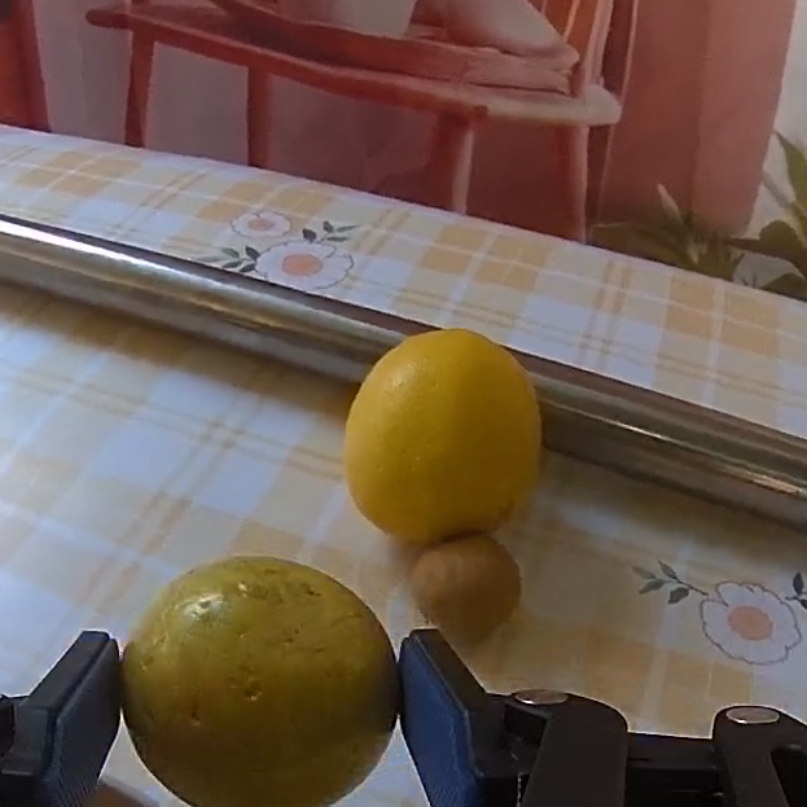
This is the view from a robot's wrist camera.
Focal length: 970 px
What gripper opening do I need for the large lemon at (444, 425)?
55 mm
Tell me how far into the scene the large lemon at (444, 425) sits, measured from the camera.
249 mm
